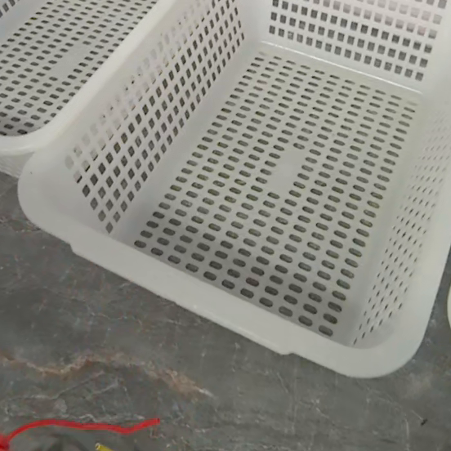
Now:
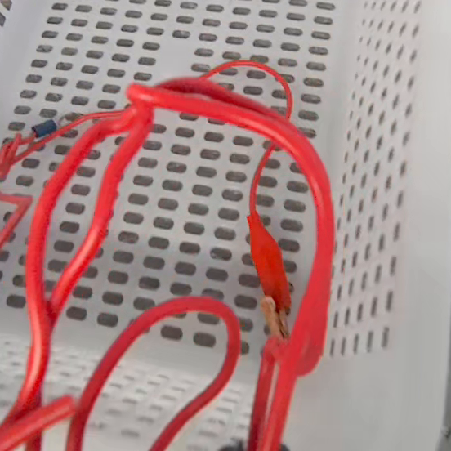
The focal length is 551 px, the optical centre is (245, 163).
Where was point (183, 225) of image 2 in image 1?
[279, 255]
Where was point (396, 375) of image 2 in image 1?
[404, 315]
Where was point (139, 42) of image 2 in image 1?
[271, 143]
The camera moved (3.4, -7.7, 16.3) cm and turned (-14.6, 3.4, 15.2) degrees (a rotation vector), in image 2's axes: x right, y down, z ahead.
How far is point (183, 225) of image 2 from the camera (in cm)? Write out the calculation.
In image 1: (279, 255)
Lens distortion: small, but non-square pixels can throw off triangulation
Estimated depth: about 27.2 cm
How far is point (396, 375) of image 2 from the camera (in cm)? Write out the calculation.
In image 1: (404, 315)
Lens distortion: small, but non-square pixels can throw off triangulation
Estimated depth: about 15.0 cm
